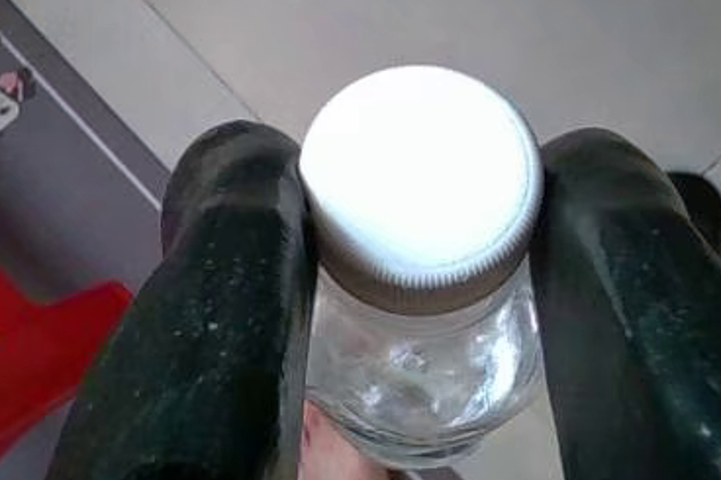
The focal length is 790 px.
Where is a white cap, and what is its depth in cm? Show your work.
Pixel: (422, 161)
Edge pixels: (397, 69), (455, 309)
Size in the image = √((455 - 397)² + (309 - 69)²) = 247 px
True size ≈ 2.9 cm
Distance = focal length · true size / size in the image = 790 · 2.9 / 247 = 9.3 cm
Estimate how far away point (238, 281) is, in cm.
6.4
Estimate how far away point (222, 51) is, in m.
0.664
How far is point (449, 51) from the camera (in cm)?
62.6
